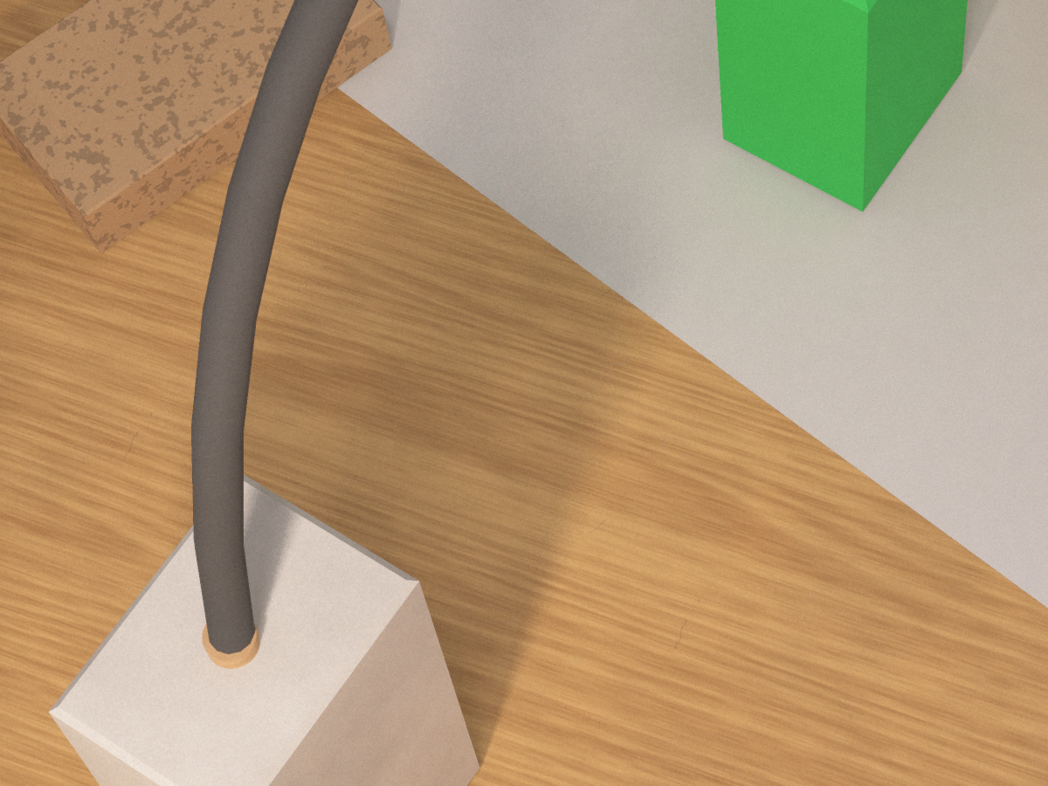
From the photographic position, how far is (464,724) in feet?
2.516

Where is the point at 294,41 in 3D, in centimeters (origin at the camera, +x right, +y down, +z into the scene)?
(-4.4, -6.8, 54.6)

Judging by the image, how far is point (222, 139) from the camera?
2.908 ft

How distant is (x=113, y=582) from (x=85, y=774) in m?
0.059

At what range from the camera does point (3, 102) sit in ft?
2.917

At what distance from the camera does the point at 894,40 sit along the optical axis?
2.648ft

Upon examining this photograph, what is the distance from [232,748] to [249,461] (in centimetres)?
20.1

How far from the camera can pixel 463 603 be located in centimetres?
82.5

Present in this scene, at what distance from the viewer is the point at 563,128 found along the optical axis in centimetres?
89.4

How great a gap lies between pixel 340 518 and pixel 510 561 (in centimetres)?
5.3

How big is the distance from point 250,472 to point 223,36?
0.143 meters

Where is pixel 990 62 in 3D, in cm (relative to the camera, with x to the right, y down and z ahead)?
(14.6, -10.4, 89.0)

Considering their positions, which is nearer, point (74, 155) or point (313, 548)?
point (313, 548)

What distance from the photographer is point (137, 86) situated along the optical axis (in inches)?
34.92

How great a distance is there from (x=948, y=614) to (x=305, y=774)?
8.67 inches

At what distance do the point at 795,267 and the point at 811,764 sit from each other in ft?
0.520

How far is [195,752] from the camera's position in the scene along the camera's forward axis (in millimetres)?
663

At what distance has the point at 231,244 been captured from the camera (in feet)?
1.870

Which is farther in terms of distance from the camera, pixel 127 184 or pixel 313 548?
pixel 127 184

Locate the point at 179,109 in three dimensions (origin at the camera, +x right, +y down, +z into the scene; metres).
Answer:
(-0.107, -0.088, 0.882)
